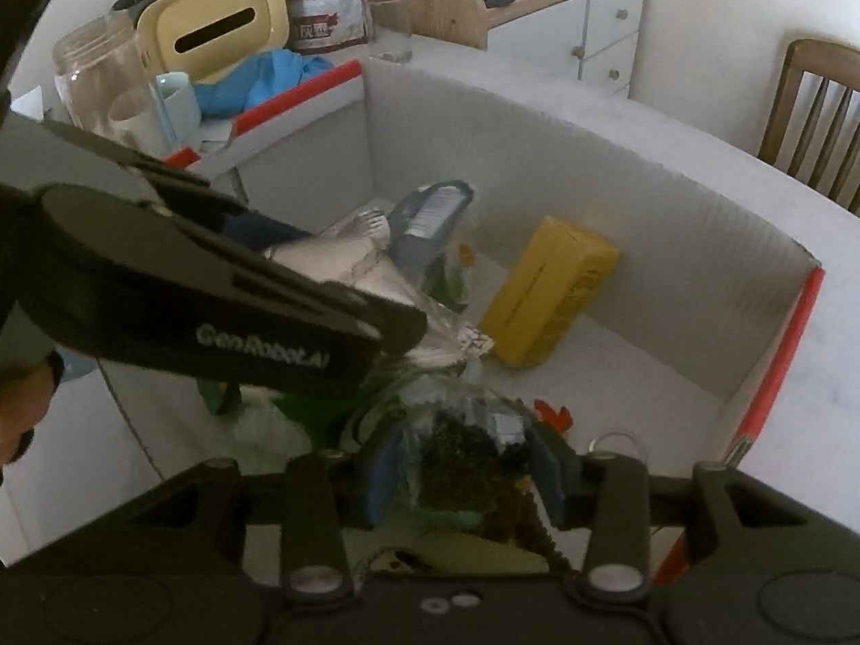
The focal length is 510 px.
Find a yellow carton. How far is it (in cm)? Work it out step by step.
Position in the image: (550, 293)
Edges: (503, 361), (586, 231)
Apparent size = sqrt((586 - 503)^2 + (361 - 231)^2) = 154 px
Real size ≈ 7.3 cm
Depth = focal length * real size / apparent size = 510 * 7.3 / 154 = 24.2 cm
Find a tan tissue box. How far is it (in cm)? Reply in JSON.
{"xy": [216, 23], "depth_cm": 41.8}
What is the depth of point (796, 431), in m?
0.23
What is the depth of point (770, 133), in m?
0.80
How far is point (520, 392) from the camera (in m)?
0.25
